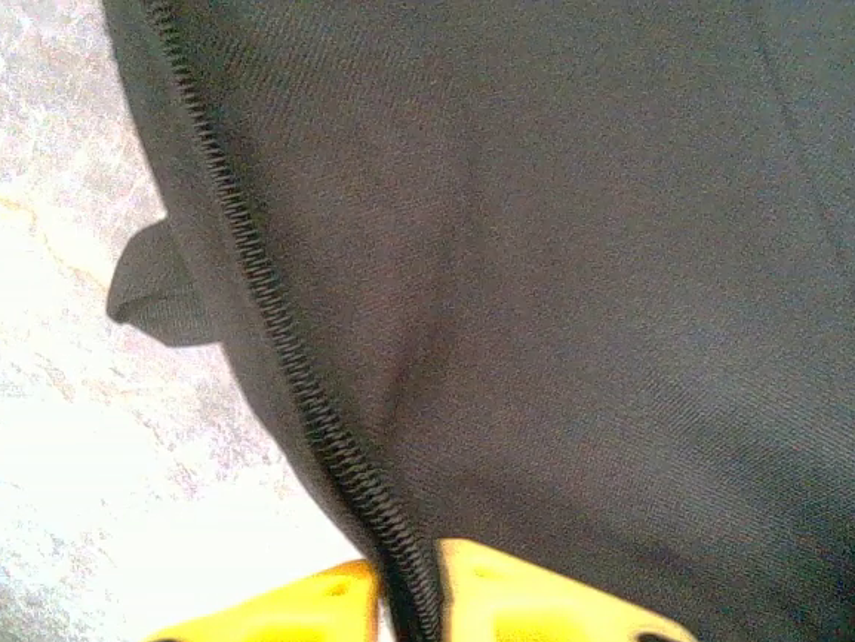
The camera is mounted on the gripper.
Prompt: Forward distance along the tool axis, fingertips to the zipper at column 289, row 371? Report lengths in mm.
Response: About 5 mm.

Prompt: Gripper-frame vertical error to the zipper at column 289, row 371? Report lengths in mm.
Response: Move the gripper 34 mm up.

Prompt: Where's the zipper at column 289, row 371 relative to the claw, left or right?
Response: Should be left.

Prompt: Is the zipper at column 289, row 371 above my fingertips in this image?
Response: Yes.

